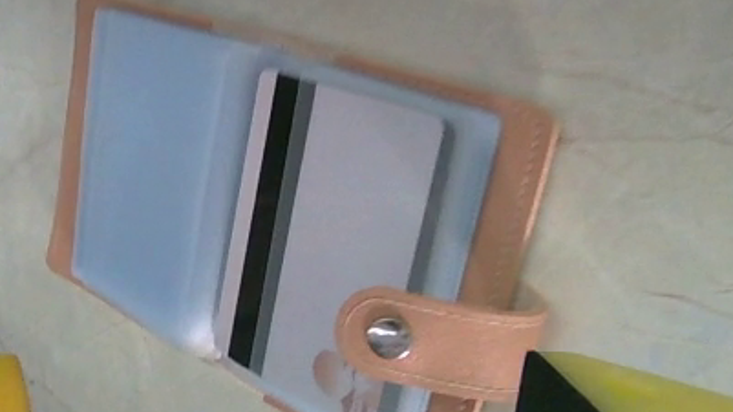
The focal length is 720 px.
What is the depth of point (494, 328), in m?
0.151
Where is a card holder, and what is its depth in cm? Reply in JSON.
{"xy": [289, 237], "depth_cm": 19.4}
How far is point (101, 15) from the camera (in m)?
0.230
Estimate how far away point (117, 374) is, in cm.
25.7
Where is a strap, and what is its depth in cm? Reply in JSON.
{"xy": [445, 334], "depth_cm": 15.2}
